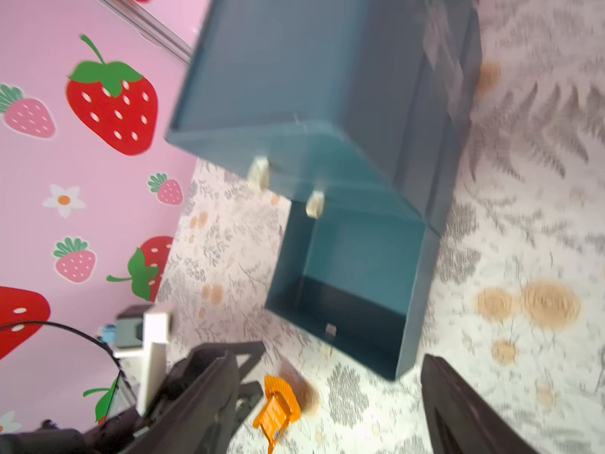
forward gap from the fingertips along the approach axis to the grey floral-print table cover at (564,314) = 11 centimetres
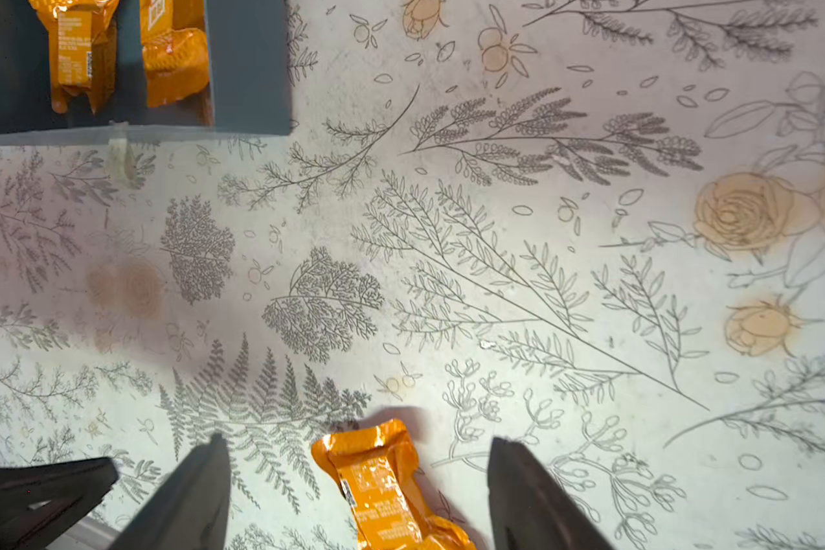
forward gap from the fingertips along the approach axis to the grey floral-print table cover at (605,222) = 10 centimetres
